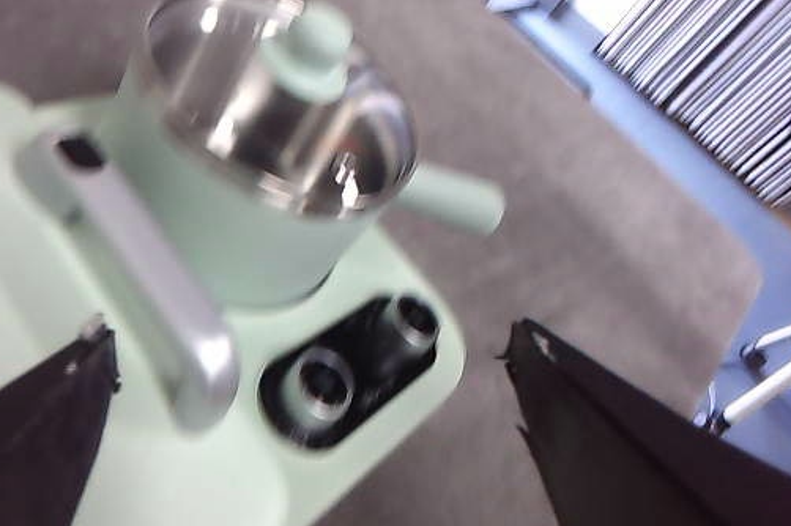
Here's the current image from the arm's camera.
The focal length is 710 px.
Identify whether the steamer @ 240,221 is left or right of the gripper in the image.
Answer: Left.
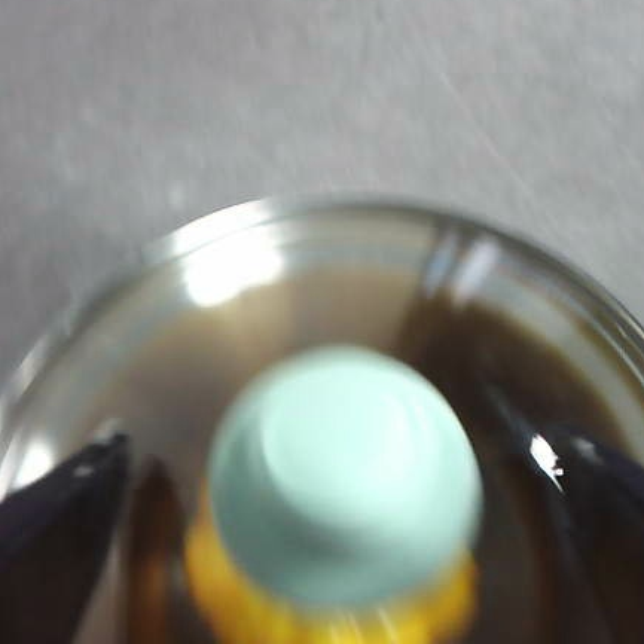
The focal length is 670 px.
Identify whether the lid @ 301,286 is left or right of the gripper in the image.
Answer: Left.
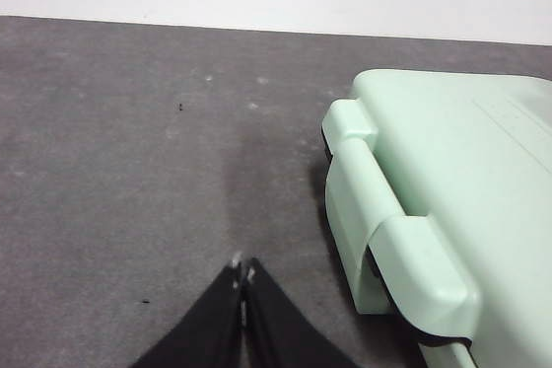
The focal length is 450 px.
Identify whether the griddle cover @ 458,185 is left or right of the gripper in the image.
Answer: Right.
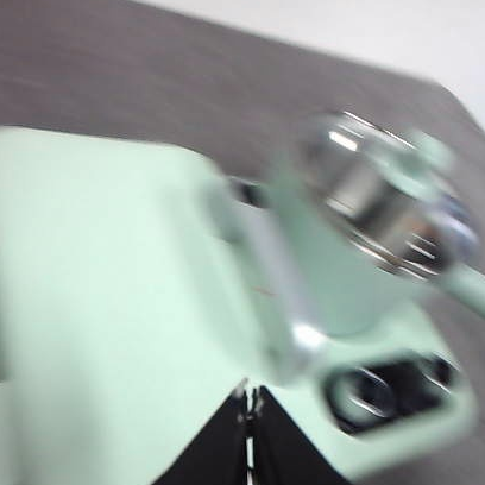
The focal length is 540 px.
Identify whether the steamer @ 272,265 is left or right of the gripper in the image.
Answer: Right.
